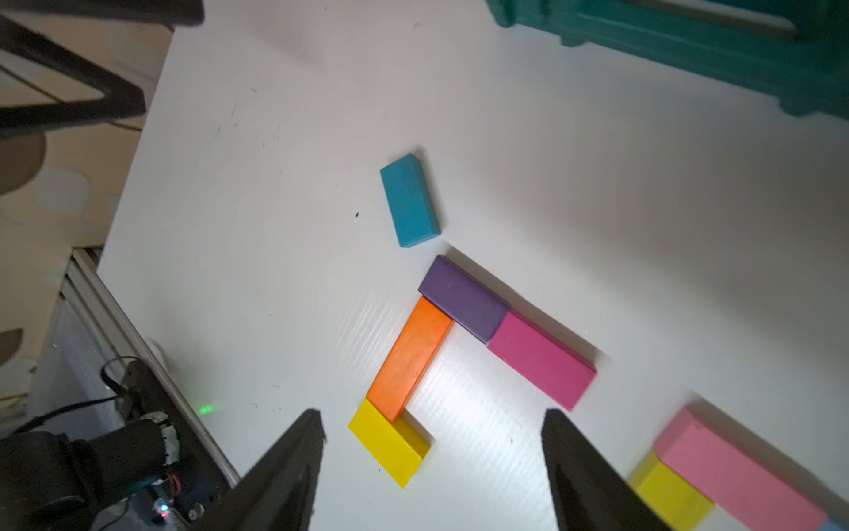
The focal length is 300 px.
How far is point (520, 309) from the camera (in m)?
0.199
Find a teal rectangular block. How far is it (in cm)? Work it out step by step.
Location: (405, 185)
Edges: (397, 160), (421, 242)
Size in pixels = sqrt((421 - 397)^2 + (242 - 160)^2) = 85 px
Actual size: about 5.9 cm
Distance = focal length * actual size / size in pixels = 300 * 5.9 / 85 = 20.8 cm
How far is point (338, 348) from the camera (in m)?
0.251
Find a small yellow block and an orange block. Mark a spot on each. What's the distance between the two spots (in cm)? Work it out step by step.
Small yellow block: at (393, 443), depth: about 22.1 cm
Orange block: at (429, 323), depth: about 21.1 cm
Offset in the image plane: about 8.9 cm
Depth offset = 22.1 - 21.1 = 1.0 cm
Total distance = sqrt(offset in the image plane^2 + depth offset^2) = sqrt(8.9^2 + 1.0^2) = 9.0 cm
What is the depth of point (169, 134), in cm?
33.9
